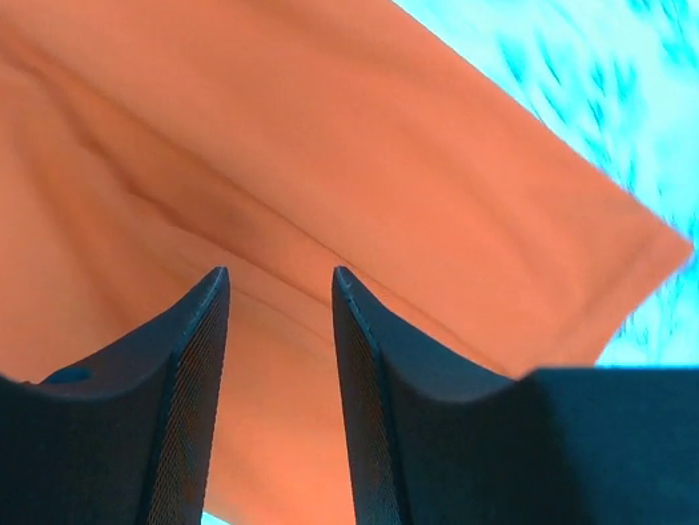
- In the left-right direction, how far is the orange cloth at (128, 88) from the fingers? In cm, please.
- Roughly 5.9 centimeters to the left for the orange cloth at (128, 88).
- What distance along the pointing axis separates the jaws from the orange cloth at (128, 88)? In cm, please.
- 8.5 centimeters from the fingertips.
